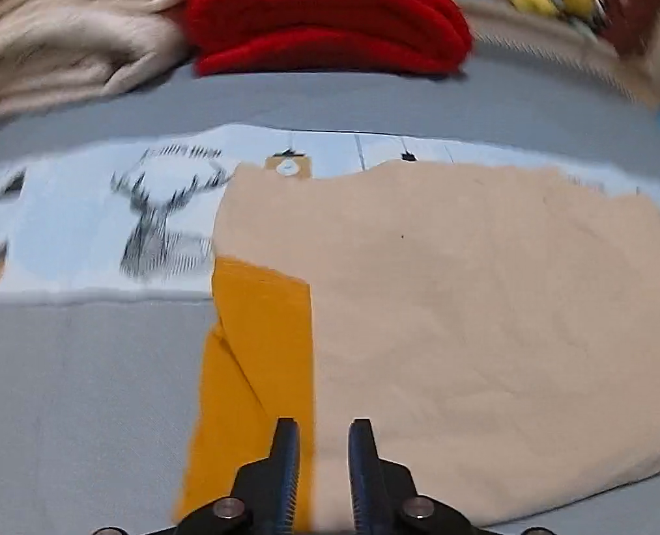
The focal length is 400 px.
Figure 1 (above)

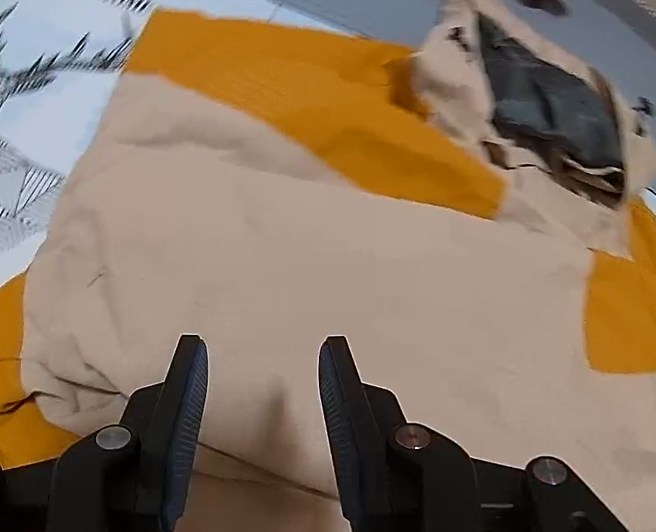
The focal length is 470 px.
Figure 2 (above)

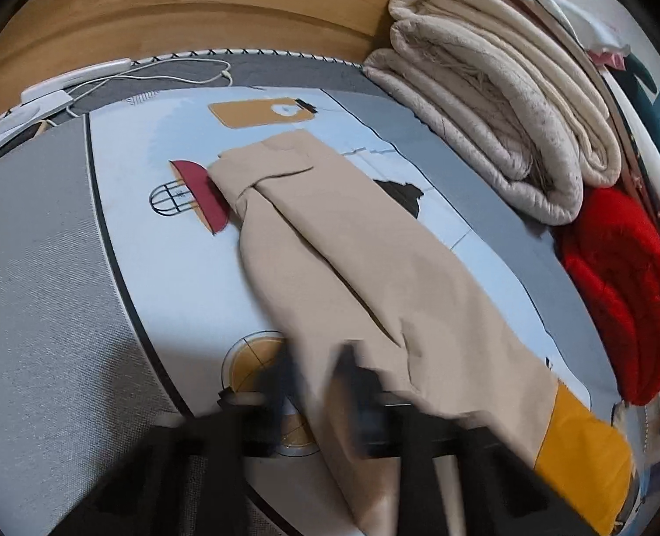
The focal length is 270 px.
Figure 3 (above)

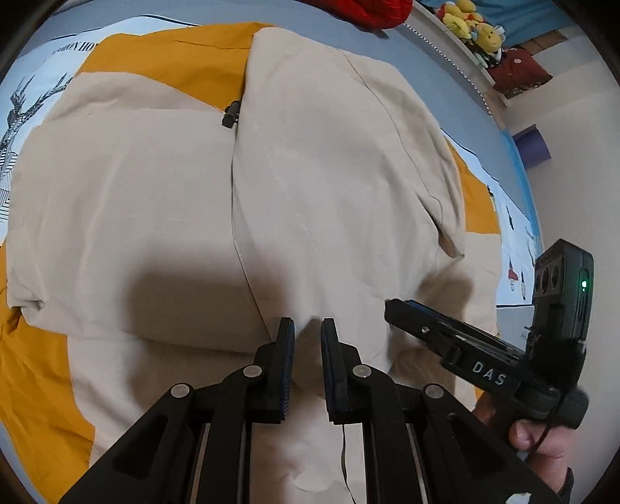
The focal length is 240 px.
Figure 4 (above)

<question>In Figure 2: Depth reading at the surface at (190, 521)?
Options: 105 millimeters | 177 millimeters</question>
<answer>177 millimeters</answer>
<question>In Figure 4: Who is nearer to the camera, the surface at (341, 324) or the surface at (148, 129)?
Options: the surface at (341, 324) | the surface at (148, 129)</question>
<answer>the surface at (148, 129)</answer>
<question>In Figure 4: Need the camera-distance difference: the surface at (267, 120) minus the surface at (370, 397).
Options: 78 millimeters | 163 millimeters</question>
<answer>78 millimeters</answer>
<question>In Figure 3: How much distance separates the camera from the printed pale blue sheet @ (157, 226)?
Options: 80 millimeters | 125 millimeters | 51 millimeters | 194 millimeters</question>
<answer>125 millimeters</answer>
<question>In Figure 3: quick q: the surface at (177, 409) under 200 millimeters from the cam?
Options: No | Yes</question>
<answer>Yes</answer>
